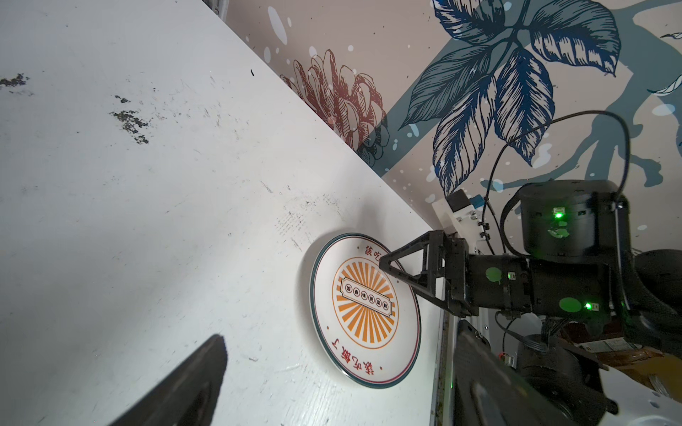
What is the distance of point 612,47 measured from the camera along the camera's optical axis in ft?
1.034

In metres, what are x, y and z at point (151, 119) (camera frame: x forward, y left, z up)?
(0.286, 0.226, 0.099)

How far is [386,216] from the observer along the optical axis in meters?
0.452

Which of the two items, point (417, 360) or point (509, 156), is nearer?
point (417, 360)

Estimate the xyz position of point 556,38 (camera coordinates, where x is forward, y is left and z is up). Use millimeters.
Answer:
(332, -302, 220)

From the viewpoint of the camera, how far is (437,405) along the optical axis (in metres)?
0.315

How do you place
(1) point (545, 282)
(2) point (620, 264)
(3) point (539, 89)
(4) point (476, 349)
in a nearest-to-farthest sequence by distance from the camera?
1. (4) point (476, 349)
2. (2) point (620, 264)
3. (1) point (545, 282)
4. (3) point (539, 89)

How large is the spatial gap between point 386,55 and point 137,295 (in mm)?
476

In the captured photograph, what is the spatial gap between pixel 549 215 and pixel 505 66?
0.276 meters

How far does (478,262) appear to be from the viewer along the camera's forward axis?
272 mm

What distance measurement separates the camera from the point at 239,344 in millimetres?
227

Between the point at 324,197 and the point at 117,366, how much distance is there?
0.279 metres

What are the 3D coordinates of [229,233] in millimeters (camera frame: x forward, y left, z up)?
(271, 124, -28)

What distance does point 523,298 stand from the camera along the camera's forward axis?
24.1 cm

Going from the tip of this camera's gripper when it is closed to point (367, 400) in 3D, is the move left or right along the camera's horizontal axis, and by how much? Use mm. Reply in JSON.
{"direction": "right", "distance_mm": 31}

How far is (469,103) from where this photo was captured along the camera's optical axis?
0.420m

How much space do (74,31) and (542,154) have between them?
69.2 centimetres

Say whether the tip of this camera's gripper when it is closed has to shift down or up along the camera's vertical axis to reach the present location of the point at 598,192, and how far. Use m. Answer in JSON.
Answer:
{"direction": "up", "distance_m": 0.062}

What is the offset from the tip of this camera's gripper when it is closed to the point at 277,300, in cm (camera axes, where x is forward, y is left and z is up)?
(17.2, 6.8, -4.6)

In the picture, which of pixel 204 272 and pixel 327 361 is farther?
pixel 327 361

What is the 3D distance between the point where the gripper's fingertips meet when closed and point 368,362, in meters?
0.222

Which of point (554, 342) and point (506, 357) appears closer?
point (554, 342)

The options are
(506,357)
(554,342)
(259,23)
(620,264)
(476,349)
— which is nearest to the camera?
(476,349)

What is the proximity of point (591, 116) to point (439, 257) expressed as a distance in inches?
13.41

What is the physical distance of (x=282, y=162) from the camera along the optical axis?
36.9 cm

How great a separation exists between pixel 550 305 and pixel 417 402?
18.9 centimetres

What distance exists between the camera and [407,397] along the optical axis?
0.297 meters
